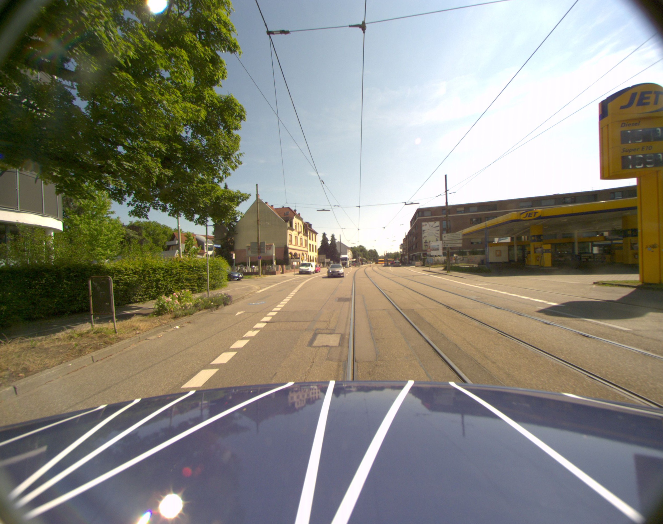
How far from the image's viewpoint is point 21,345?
5.18 meters

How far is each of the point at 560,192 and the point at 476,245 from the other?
75.6 ft

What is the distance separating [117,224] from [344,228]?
21.1m

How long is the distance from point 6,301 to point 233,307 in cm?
576

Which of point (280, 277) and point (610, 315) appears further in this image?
point (280, 277)

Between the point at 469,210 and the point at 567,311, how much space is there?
70524 mm

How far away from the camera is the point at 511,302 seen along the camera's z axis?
27.4 ft

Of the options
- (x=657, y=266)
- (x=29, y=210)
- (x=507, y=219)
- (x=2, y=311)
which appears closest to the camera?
(x=2, y=311)

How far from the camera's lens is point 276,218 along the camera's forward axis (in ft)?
162

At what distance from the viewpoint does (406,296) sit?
1053cm

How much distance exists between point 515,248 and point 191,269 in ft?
146

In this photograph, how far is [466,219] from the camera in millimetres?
67379

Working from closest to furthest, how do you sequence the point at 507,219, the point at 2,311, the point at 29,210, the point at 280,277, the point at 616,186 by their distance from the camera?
the point at 2,311 < the point at 29,210 < the point at 507,219 < the point at 280,277 < the point at 616,186

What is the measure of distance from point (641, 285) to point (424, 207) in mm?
65670

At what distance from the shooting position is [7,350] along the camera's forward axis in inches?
191

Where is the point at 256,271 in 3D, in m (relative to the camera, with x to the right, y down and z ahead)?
(-12.66, 1.12, 38.72)

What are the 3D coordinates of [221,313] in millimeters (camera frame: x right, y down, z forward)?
(-4084, 1788, 8543)

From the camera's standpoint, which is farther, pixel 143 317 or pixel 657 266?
pixel 657 266

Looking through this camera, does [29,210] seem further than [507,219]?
No

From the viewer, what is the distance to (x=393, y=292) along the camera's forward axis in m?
12.0

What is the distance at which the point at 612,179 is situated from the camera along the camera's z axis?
9640mm

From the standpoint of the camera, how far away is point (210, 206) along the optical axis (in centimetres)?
827

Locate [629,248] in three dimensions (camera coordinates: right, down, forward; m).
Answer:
(28.04, -1.52, 21.99)
